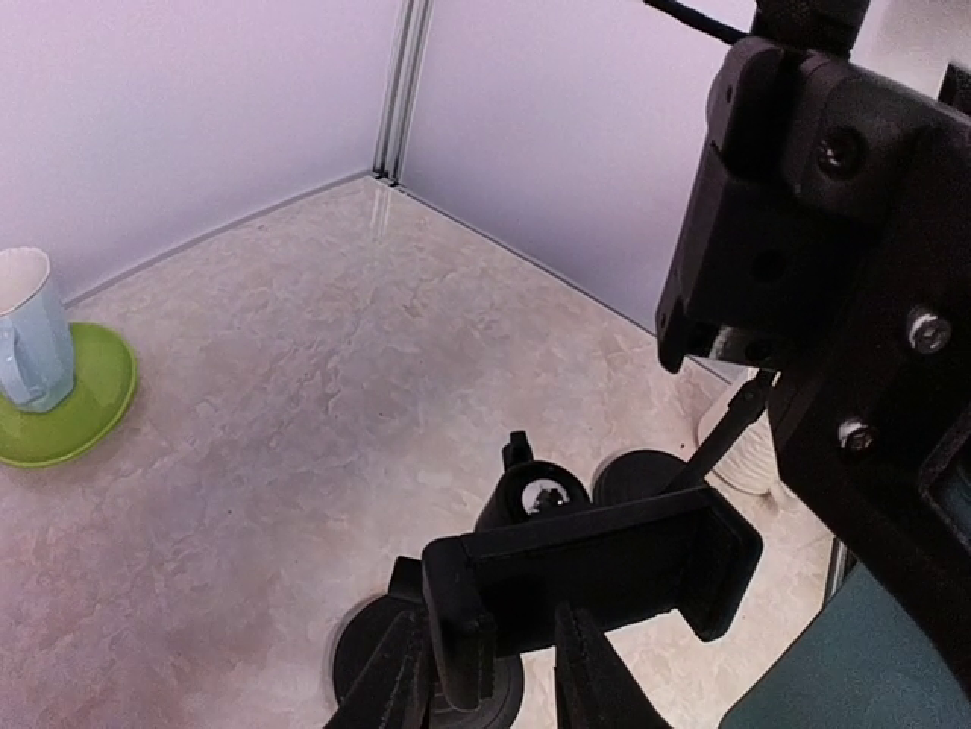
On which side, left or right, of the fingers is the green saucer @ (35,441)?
Left.
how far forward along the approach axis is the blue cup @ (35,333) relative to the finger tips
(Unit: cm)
19.3 centimeters.
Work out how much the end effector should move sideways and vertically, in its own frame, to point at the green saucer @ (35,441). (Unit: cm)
34.0 centimeters left, 9.6 centimeters down.
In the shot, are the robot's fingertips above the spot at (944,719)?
Yes.
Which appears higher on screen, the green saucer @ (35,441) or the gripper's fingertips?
The green saucer @ (35,441).
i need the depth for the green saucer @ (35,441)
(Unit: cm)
30.0 centimeters.
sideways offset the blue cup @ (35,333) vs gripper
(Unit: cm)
30.5 centimeters left.
